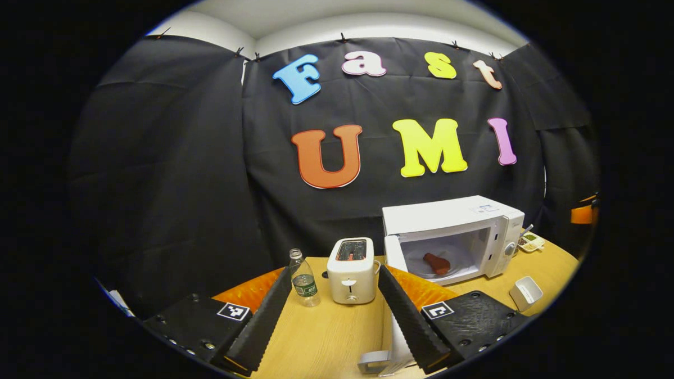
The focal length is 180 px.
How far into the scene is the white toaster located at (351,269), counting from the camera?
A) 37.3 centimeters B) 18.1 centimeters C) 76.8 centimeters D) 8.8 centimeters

A

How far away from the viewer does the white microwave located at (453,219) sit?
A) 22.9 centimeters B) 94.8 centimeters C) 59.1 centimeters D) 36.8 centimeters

D

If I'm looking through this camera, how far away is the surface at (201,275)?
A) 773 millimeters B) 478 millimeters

B

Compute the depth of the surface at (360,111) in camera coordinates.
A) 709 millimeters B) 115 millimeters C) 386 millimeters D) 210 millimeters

A

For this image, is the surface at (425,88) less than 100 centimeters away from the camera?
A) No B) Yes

B

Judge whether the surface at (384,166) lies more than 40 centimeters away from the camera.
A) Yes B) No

A

